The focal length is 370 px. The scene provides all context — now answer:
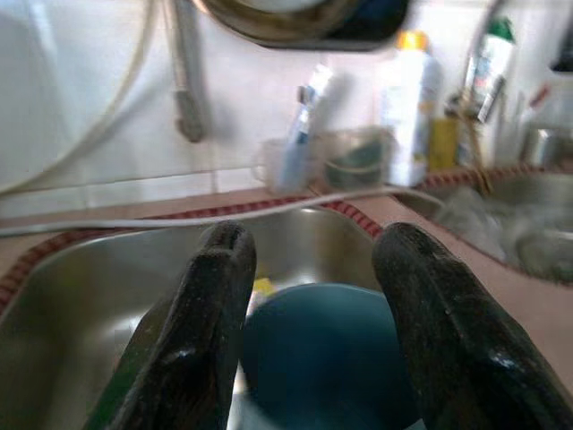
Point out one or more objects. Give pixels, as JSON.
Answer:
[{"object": "mug", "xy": [327, 353]}]

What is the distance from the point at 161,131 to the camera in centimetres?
53.0

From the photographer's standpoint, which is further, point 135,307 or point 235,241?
point 135,307

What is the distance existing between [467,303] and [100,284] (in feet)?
1.663

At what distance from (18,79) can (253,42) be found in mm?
312

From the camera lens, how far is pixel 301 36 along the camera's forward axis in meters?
0.503

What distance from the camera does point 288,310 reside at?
0.186 meters

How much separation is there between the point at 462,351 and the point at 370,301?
12.4 cm

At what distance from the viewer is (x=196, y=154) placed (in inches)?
22.05

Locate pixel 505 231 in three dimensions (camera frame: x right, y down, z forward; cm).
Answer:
(39.6, 3.5, 65.6)

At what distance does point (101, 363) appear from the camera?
0.452 metres

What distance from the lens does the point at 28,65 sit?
45.4 centimetres

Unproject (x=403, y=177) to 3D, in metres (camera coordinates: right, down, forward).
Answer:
(0.184, -0.056, 0.583)

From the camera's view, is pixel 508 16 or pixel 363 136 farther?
pixel 508 16

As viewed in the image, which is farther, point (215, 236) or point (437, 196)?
point (437, 196)

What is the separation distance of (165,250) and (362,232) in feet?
0.894

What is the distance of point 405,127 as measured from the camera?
1.830 feet

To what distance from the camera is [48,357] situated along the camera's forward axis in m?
0.388
